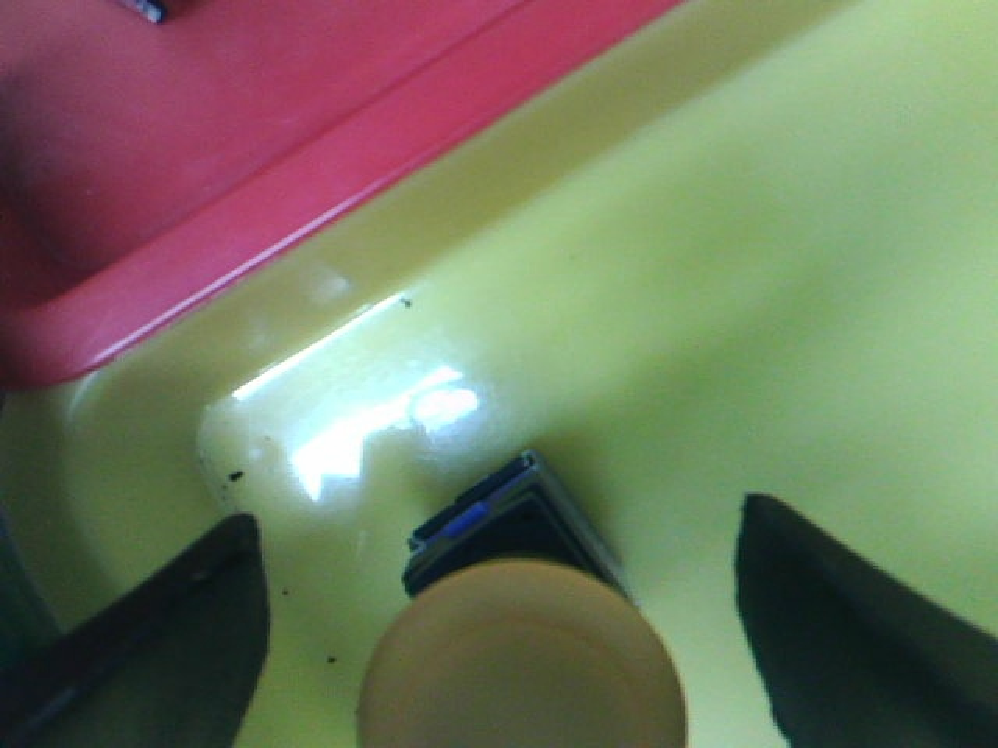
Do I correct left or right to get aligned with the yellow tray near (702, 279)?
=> right
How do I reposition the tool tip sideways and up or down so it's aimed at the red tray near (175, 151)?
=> left by 0.071 metres; up by 0.054 metres
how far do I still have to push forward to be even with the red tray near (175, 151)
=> around 0.071 metres
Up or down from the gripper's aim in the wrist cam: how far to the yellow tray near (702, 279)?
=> up by 0.029 metres
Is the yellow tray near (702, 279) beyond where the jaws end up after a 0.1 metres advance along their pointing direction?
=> no
